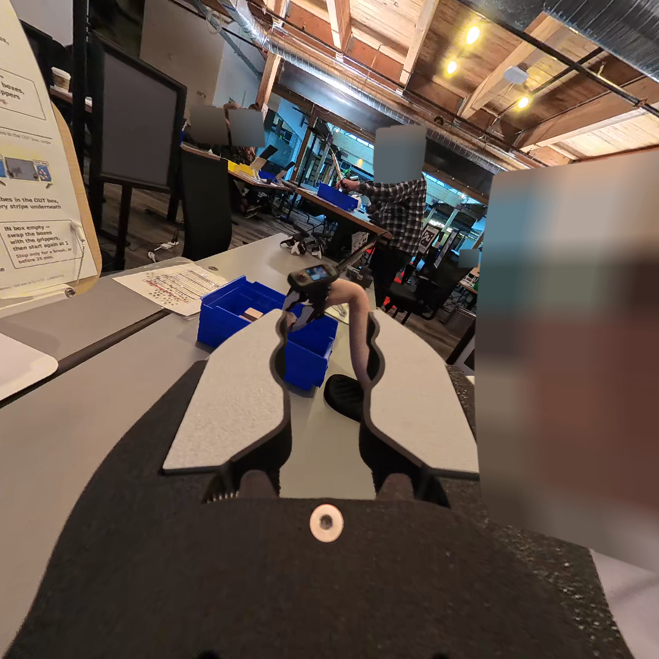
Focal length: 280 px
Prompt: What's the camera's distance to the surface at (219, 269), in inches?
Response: It's roughly 40.2 in from the lens.

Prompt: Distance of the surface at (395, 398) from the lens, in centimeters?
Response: Somewhere near 8.0 cm.

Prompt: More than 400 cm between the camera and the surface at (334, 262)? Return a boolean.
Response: false

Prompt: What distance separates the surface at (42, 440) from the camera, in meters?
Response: It's roughly 0.324 m from the lens.

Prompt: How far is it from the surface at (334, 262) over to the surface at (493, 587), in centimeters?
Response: The distance is about 200.4 cm.

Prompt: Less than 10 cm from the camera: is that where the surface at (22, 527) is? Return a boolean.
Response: false

